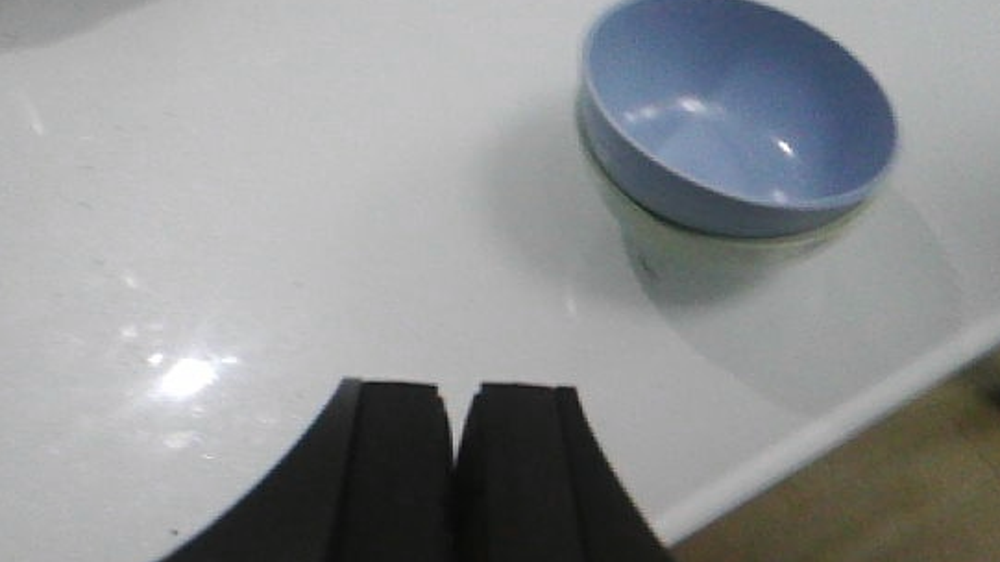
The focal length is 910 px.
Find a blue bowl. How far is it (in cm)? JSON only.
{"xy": [723, 109], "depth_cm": 43.7}
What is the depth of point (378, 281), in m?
0.422
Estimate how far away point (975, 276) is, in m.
0.410
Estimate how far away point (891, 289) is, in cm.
40.8
